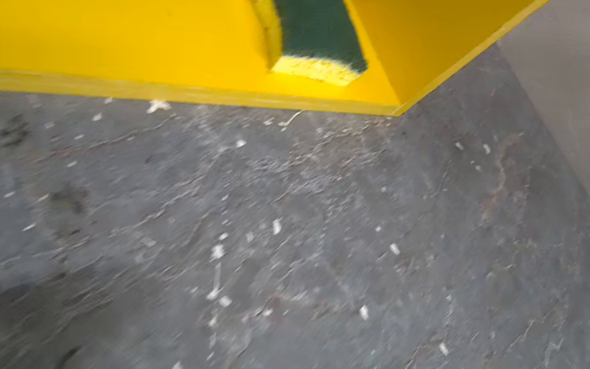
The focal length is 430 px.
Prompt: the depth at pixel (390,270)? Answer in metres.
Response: 0.253

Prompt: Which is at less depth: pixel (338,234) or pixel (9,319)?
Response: pixel (9,319)

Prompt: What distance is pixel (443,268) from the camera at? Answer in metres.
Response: 0.286

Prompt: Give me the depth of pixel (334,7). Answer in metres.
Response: 0.272

